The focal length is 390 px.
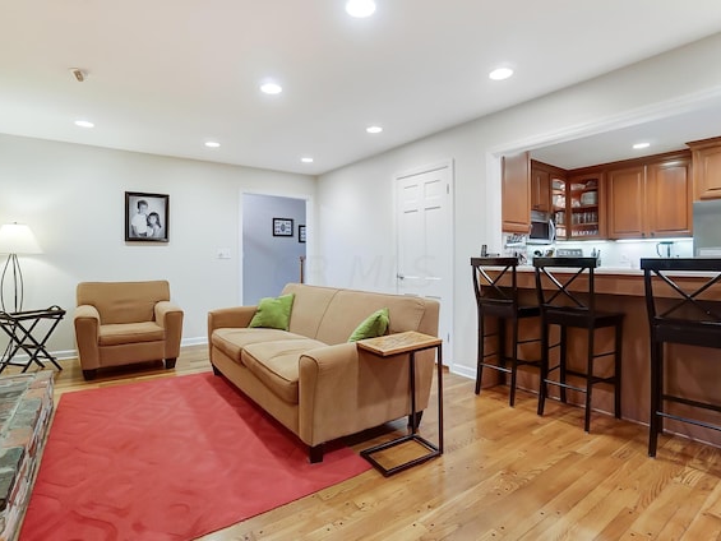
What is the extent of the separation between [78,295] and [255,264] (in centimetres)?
322

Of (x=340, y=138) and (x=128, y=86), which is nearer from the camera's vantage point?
(x=128, y=86)

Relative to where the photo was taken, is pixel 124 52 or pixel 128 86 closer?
pixel 124 52

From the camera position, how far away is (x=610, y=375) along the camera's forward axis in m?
2.85

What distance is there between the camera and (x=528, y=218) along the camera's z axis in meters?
3.93

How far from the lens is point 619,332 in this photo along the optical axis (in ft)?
9.04

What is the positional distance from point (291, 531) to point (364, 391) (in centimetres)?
81

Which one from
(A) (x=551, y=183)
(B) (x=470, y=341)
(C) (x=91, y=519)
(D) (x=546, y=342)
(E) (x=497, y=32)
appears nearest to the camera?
(C) (x=91, y=519)

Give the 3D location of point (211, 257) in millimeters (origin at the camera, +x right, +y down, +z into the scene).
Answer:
(-2033, -182, 5287)

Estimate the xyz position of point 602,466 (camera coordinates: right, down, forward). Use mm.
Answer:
(1308, 1058, 2140)

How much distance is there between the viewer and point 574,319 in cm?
268

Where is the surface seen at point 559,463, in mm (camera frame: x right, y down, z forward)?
(1088, 1058, 2163)

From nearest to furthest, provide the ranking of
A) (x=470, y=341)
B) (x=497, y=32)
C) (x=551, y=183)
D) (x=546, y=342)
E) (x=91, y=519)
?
(x=91, y=519), (x=497, y=32), (x=546, y=342), (x=470, y=341), (x=551, y=183)

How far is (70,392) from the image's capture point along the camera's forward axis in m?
3.24

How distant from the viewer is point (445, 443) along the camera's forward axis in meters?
2.40

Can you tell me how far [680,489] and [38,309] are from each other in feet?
18.5

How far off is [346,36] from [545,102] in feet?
5.93

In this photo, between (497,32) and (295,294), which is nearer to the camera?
(497,32)

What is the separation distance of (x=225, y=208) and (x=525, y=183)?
12.5 feet

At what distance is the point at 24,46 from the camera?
94.3 inches

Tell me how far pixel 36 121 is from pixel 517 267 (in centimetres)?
462

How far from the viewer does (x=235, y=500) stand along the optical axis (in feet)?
5.89

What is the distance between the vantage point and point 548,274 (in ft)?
9.56
